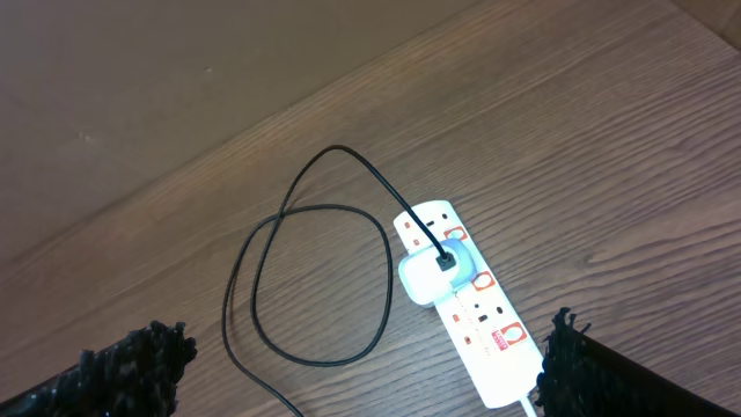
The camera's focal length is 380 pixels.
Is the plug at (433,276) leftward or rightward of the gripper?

right

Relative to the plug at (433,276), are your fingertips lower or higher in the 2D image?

lower

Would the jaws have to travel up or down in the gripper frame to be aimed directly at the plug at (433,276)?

down

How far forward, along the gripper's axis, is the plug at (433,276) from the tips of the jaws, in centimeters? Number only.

22.0

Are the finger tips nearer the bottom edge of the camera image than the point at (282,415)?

no

